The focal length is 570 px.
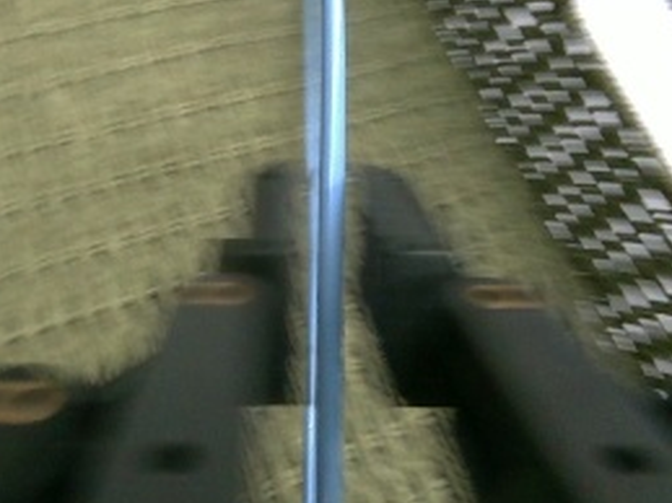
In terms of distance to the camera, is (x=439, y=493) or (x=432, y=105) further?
(x=432, y=105)

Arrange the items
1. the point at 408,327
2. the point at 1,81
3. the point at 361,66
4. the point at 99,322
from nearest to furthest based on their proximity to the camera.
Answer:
the point at 408,327 → the point at 99,322 → the point at 1,81 → the point at 361,66

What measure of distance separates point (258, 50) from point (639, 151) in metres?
0.158

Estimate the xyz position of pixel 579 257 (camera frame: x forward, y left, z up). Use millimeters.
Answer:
(249, -104, -3)

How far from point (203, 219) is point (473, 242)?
11.3 cm

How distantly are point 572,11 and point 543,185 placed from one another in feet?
0.231

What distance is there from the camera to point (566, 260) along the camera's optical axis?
0.834ft

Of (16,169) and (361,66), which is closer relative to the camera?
(16,169)

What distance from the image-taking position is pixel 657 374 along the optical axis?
0.759 ft

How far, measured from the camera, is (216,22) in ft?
0.813

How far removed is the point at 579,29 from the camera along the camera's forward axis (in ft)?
0.717

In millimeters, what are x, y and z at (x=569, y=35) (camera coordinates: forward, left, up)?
(223, -89, 83)

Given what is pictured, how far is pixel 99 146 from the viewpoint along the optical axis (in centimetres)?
21.5

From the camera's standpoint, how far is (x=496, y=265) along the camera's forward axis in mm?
242

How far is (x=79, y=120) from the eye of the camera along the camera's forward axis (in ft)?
0.711

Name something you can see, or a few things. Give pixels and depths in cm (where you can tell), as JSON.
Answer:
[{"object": "blurred blue hanger wire", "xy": [323, 58]}, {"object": "basket floor", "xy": [3, 149], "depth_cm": 20.7}]

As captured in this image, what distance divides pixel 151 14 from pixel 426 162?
136mm

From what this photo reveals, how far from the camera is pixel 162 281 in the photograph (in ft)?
0.666
